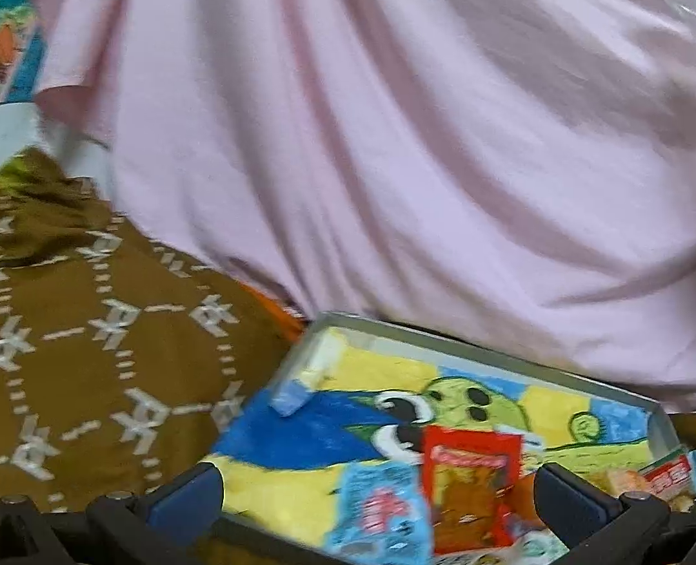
Input: Need depth of the point at (682, 421) from the camera. In millimeters, please. Roughly is fine. Don't use digits.
Output: three hundred eighty-five millimetres
Input: Range to the point at (121, 64)? In millimeters, please. Roughly is fine. Don't use digits.
Output: four hundred ten millimetres
Input: For this image, determine the depth of the point at (669, 218). In millimeters, please. Roughly is fine. Don't use digits.
Output: four hundred nine millimetres
